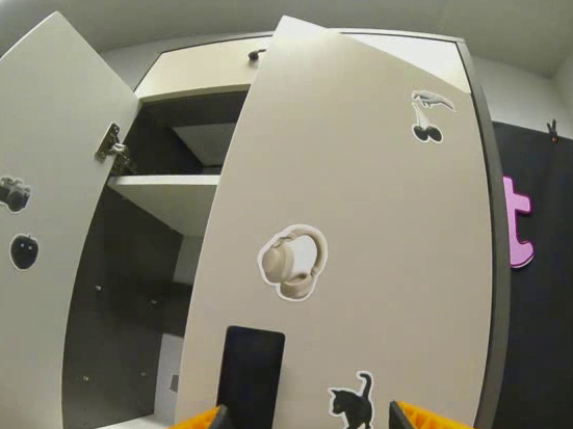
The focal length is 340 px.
[request] How much more depth does the surface at 231,130 have than the surface at 440,211? Reply in plain English.
[reply] The range offset of the surface at 231,130 beyond the surface at 440,211 is 31.9 cm.
[request] If I'm looking through this camera, how far away is the surface at 182,319? Reply in plain English.
[reply] From where the picture was taken, the surface at 182,319 is about 61.6 cm away.
[request] Depth reading at the surface at 523,58? Reply in plain English.
[reply] The distance between the lens and the surface at 523,58 is 145.1 cm.
[request] Find out if the surface at 90,321 is farther than 20 cm from the camera
[reply] Yes.
[request] Using depth, how far is the surface at 440,211 from the surface at 90,321? Reply in plain English.
[reply] Between the surface at 440,211 and the surface at 90,321, the distance is 49.9 cm.
[request] What's the camera depth reading for the surface at 142,157? Reply in plain English.
[reply] From the lens, the surface at 142,157 is about 52.8 cm away.
[request] Along the viewing direction, how far away is the surface at 345,24? Reply in plain English.
[reply] Looking through the camera, the surface at 345,24 is about 163.7 cm away.
